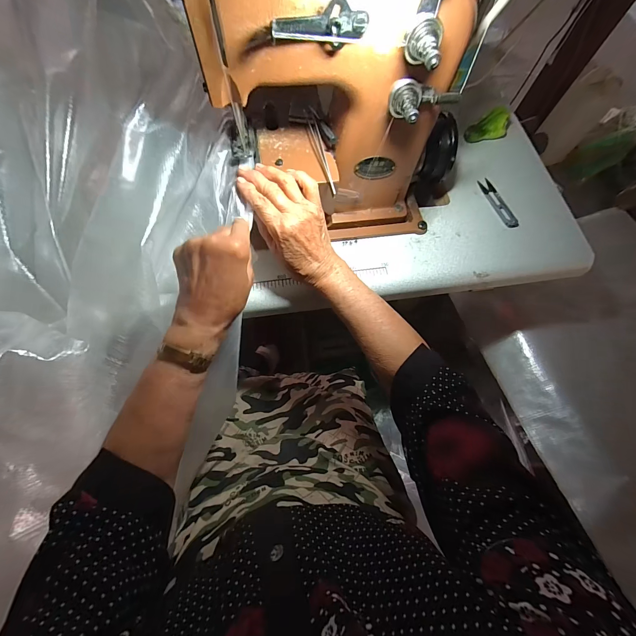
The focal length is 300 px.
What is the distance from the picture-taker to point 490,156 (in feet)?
1.707

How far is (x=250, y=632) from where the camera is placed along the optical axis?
189mm

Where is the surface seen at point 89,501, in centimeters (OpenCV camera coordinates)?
(-19.1, 15.4, 24.8)

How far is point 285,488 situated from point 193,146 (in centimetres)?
45.9

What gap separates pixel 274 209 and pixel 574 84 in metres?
1.766

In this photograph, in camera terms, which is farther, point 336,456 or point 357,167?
point 336,456

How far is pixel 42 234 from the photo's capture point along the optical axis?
1.088 feet

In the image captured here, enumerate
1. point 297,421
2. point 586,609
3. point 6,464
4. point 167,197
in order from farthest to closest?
point 297,421 > point 167,197 > point 6,464 > point 586,609

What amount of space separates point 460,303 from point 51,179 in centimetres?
80.3

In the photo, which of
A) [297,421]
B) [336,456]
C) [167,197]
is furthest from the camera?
[297,421]

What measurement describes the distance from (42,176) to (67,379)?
241 mm

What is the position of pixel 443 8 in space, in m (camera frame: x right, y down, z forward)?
(0.105, -0.258, 0.247)

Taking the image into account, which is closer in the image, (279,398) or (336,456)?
(336,456)

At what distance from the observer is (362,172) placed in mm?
385

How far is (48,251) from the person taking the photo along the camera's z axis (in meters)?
0.330

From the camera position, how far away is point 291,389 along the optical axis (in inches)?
27.64

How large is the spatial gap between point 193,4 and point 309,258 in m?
0.231

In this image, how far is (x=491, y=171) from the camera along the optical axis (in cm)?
51.1

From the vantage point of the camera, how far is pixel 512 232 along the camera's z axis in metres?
0.471

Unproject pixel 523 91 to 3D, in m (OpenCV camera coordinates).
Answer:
(0.896, -0.985, 1.287)

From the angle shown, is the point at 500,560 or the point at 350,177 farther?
the point at 350,177

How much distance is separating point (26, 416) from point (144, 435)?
0.300 ft

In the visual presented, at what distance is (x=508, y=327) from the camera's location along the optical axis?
2.392 feet
